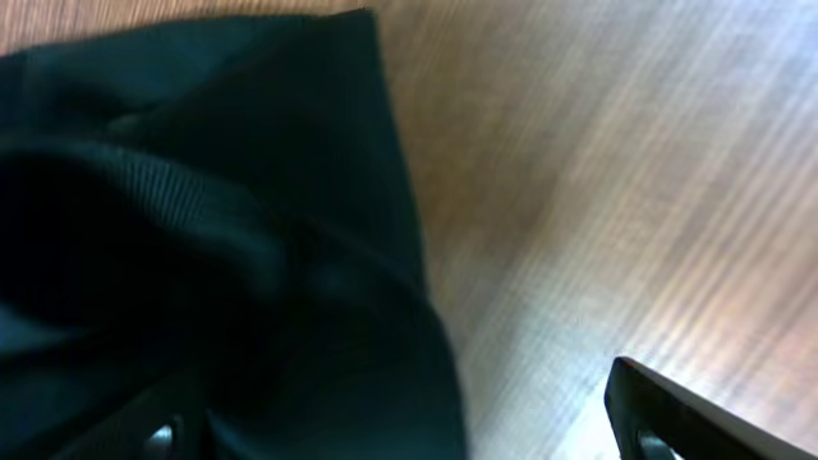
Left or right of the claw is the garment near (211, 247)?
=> That's left.
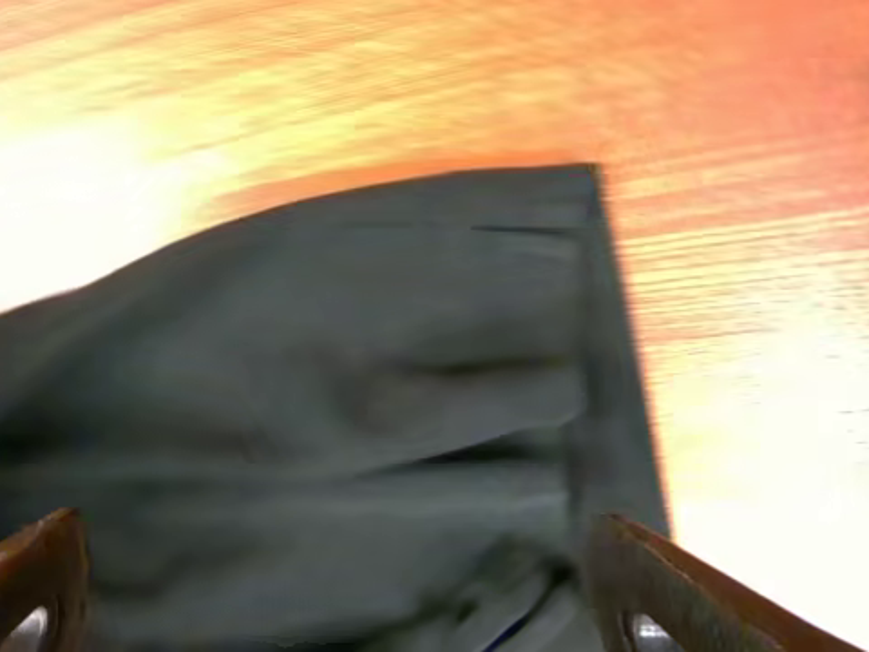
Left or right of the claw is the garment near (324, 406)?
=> That's left.
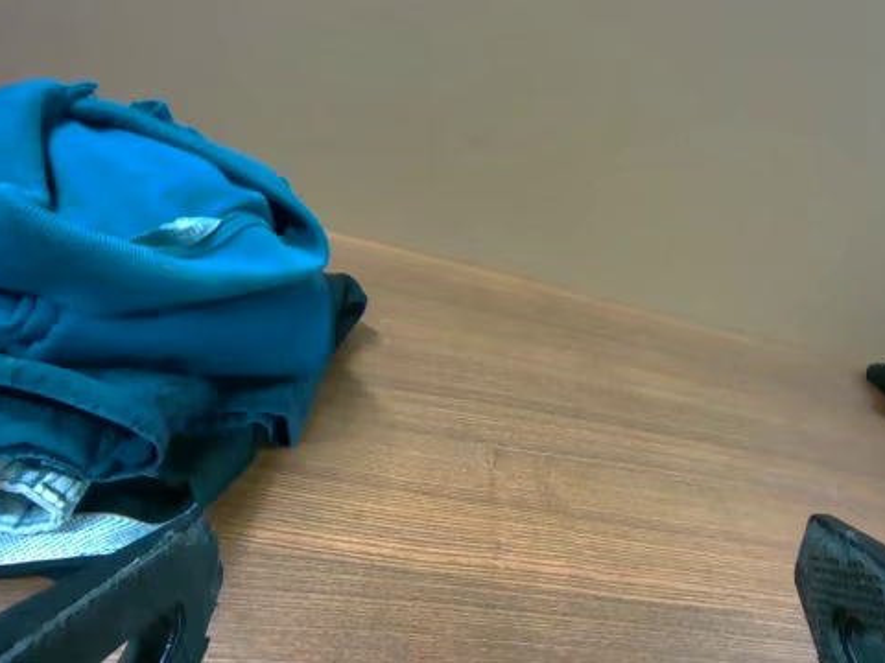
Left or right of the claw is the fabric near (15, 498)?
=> That's left.
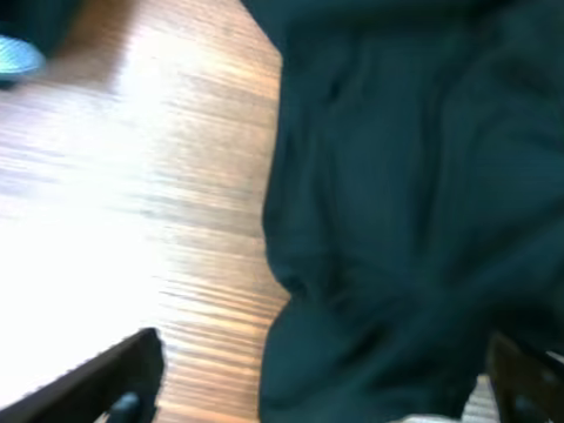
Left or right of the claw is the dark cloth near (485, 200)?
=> That's right.
